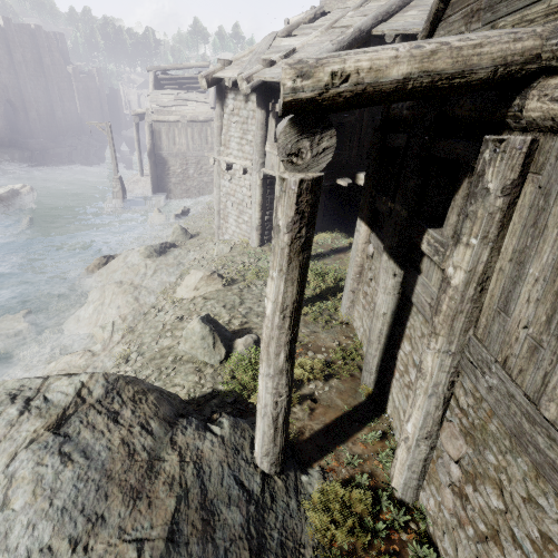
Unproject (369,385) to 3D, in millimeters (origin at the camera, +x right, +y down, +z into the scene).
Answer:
(1749, 2049, 6683)

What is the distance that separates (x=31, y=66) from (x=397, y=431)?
57.9 metres

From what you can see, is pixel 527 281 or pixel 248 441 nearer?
pixel 527 281

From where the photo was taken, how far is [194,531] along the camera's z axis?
3757mm

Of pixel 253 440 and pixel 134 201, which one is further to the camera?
pixel 134 201

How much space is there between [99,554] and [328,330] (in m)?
6.30

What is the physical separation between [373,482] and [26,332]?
11.1 meters

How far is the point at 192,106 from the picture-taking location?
27.4m

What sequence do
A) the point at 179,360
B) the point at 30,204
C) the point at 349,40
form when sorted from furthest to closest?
the point at 30,204
the point at 349,40
the point at 179,360

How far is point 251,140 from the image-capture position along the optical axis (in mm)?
13056

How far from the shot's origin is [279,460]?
15.5 feet

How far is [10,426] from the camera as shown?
3995 mm

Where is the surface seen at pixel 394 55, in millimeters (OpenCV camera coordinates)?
(961, -1838, 2878)

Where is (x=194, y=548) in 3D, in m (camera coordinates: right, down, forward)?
(-0.83, 2.70, 3.62)

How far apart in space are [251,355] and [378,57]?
5685mm

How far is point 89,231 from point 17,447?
20.7m

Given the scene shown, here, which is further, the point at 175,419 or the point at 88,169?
the point at 88,169

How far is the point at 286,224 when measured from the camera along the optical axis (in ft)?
11.3

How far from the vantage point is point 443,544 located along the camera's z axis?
408 cm

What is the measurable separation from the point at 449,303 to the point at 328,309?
234 inches

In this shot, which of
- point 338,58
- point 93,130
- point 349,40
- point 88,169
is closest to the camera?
point 338,58

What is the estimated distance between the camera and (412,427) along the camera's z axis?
442 cm

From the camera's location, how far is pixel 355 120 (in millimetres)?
11952
